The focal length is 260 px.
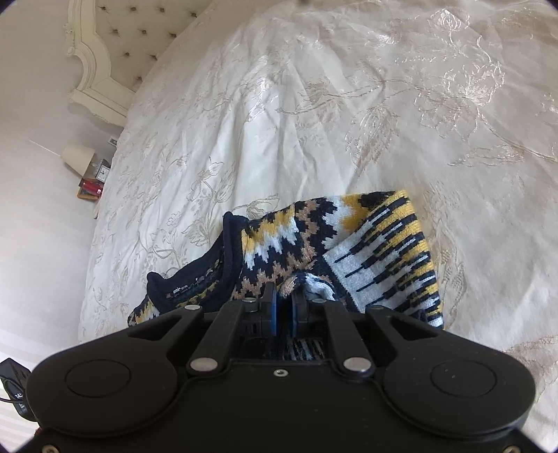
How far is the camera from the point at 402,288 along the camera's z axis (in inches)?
5.43

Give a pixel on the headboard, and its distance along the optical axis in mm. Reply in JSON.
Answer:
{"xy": [115, 41], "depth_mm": 950}

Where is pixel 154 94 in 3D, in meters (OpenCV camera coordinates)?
(-0.573, -0.607, 0.950)

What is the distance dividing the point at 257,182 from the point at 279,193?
3.9cm

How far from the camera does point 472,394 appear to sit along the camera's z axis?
37mm

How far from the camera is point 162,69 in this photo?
3.220 ft

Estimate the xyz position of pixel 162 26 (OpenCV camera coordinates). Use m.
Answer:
(-0.653, -1.108, 0.981)

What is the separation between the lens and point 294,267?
0.20m

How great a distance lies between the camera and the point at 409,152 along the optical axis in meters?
0.17

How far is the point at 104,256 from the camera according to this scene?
607mm

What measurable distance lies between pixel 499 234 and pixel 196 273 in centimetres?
29.4

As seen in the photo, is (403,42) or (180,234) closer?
(403,42)

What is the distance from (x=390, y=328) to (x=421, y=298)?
70 mm

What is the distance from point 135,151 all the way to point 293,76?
0.72m

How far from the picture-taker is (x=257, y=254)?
226mm

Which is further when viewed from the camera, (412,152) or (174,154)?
(174,154)

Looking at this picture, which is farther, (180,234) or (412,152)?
(180,234)

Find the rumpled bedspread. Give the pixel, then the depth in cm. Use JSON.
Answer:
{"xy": [349, 105], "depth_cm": 22.9}

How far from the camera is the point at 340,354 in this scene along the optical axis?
61 millimetres
